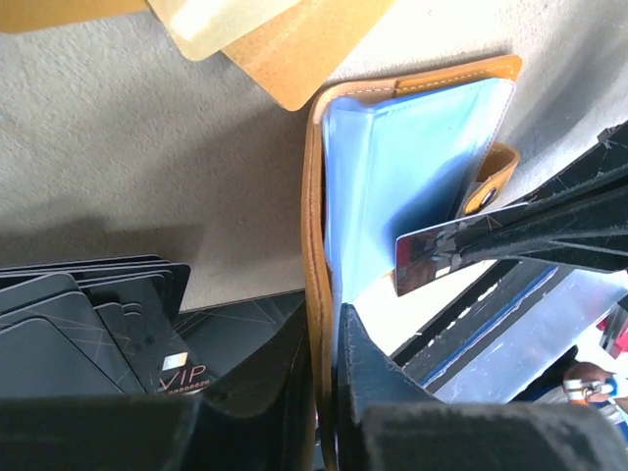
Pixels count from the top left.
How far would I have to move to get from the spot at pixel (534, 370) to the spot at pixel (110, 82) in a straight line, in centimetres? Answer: ~73.3 centimetres.
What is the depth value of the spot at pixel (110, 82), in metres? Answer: ~0.094 metres.
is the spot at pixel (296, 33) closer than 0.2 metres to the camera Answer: Yes.
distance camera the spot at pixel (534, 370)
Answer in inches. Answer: ~25.7 inches.
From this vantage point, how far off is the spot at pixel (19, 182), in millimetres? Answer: ~98 millimetres.
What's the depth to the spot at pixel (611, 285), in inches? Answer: ~21.7 inches.
